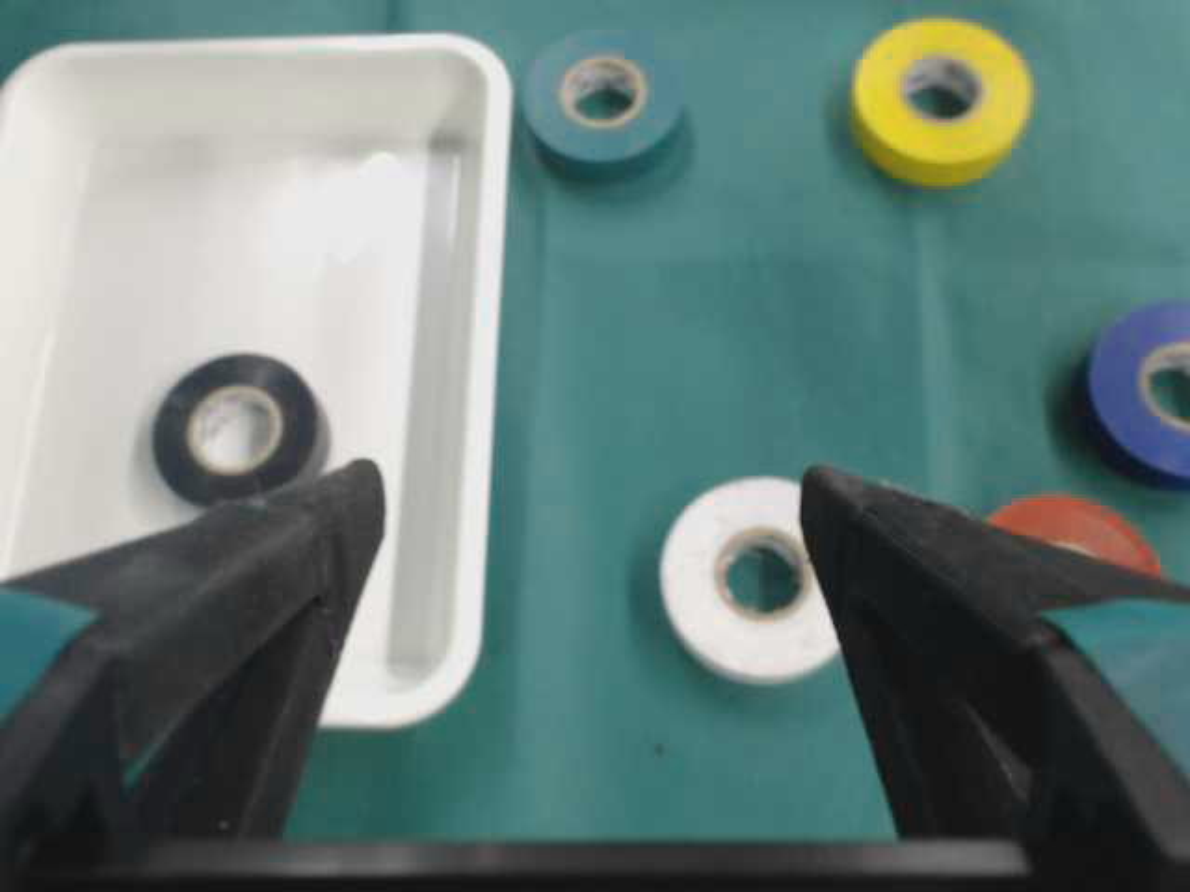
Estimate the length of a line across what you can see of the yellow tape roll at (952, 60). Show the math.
Physical size ≈ 7.6 cm
Opposite edges: (852, 102), (1031, 102)
Apparent size = 1031 − 852 = 179 px
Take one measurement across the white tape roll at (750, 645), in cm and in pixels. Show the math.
Physical size ≈ 7.7 cm
Opposite edges: (717, 487), (766, 683)
Apparent size = √((766 − 717)² + (683 − 487)²) = 202 px
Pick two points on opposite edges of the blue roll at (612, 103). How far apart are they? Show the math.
Physical size ≈ 7.0 cm
Opposite edges: (523, 103), (681, 103)
Apparent size = 681 − 523 = 158 px
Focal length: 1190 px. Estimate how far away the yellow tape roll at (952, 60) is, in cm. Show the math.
Distance = focal length × physical size / apparent size = 1190 × 7.6 / 179 = 50.5 cm
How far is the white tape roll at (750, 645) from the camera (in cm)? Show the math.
Distance = focal length × physical size / apparent size = 1190 × 7.7 / 202 = 45.4 cm
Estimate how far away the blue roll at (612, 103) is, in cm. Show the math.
Distance = focal length × physical size / apparent size = 1190 × 7.0 / 158 = 52.7 cm
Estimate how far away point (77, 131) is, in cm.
54.0
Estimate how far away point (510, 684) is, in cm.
45.4
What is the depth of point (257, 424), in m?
0.487
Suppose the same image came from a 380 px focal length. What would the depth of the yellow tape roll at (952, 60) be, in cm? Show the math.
Distance = focal length × physical size / apparent size = 380 × 7.6 / 179 = 16.1 cm
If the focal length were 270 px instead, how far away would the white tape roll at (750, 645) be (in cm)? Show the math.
Distance = focal length × physical size / apparent size = 270 × 7.7 / 202 = 10.3 cm
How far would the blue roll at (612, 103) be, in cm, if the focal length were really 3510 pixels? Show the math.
Distance = focal length × physical size / apparent size = 3510 × 7.0 / 158 = 155.5 cm
